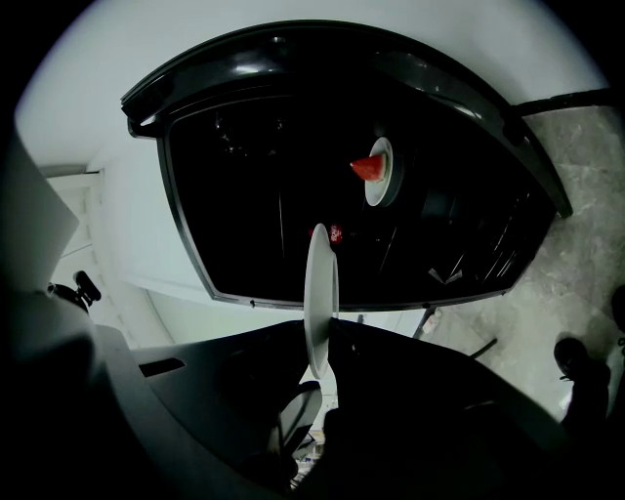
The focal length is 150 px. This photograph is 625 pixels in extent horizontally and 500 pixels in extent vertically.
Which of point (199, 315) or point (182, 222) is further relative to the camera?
point (199, 315)

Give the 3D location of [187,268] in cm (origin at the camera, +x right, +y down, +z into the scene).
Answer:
(-73.7, 10.2, 66.2)

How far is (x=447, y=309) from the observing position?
0.696 metres

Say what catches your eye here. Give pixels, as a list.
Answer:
- plate (319, 284)

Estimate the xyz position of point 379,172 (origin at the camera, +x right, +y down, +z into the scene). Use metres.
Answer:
(0.114, -0.147, 0.250)

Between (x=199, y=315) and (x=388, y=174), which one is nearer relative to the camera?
(x=388, y=174)

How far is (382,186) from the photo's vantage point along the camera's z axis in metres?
0.269

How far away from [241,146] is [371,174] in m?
0.234

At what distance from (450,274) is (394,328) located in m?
0.673

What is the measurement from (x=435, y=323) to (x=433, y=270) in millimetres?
697

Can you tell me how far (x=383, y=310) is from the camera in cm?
29.1

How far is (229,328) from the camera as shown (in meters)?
0.962

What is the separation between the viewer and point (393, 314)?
76.7 cm

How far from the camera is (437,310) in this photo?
768 mm

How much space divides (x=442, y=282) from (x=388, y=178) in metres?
0.308

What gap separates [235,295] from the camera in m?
0.278

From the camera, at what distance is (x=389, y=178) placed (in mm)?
233
